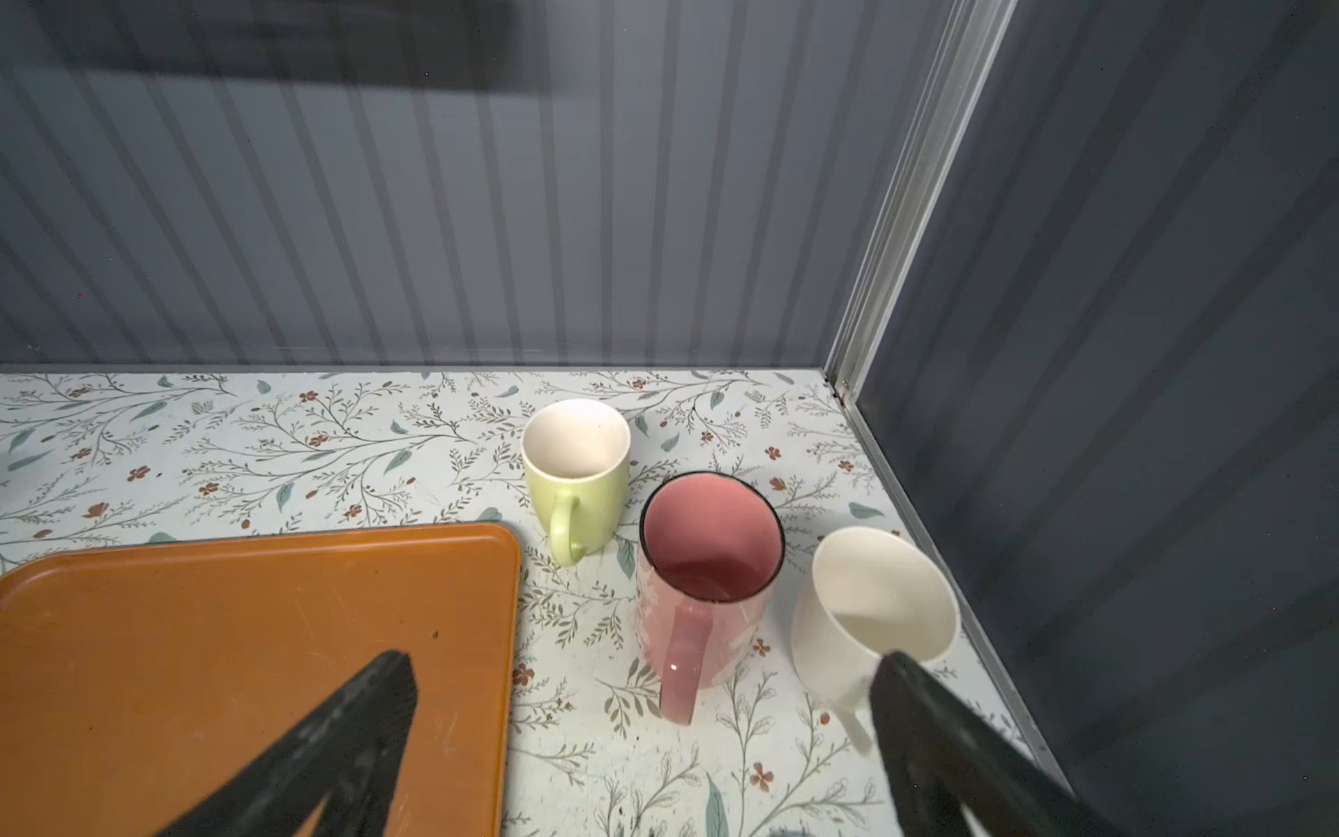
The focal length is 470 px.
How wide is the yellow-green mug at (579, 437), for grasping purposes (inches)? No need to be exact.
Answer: I'd say 3 inches.
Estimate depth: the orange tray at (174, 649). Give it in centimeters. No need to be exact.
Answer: It's about 32 centimeters away.
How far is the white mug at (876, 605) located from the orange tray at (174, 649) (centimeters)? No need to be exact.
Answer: About 49 centimeters apart.
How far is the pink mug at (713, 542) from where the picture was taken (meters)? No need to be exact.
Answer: The depth is 0.35 meters.
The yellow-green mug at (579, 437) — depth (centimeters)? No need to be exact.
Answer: About 39 centimeters.
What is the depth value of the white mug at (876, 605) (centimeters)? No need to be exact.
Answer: About 33 centimeters from the camera.
